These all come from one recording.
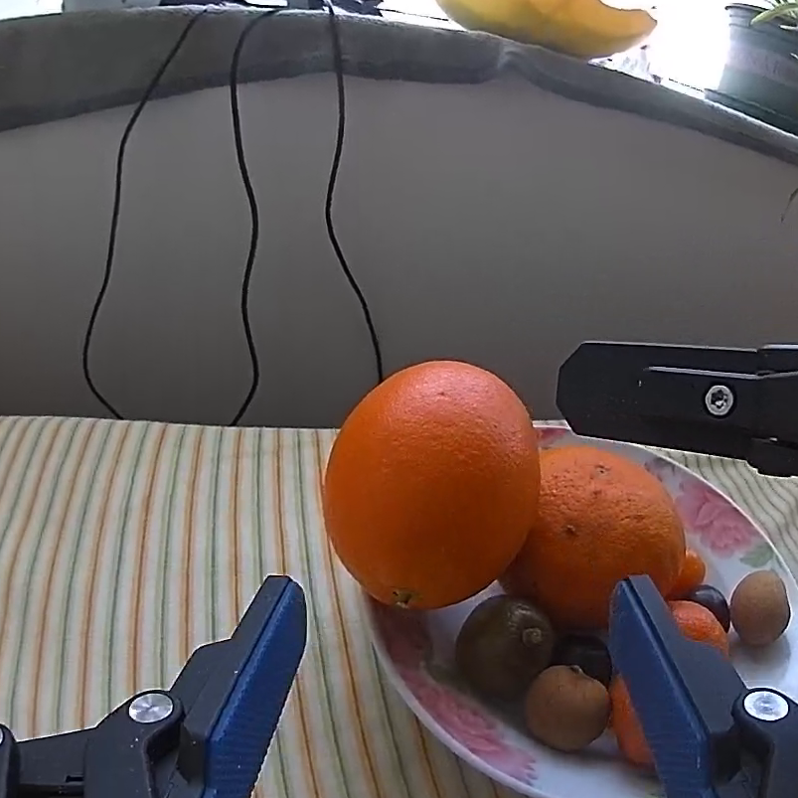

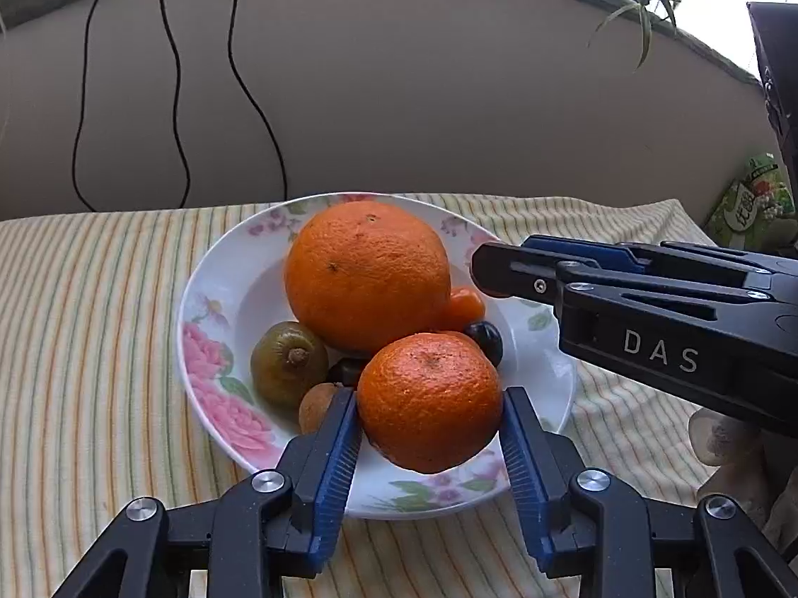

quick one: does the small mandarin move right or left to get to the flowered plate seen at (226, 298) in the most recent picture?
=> left
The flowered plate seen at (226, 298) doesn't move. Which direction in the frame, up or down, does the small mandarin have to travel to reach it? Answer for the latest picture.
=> up
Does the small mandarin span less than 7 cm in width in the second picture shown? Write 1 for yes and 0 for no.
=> 1
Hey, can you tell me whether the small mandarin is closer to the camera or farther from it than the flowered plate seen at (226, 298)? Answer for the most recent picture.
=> closer
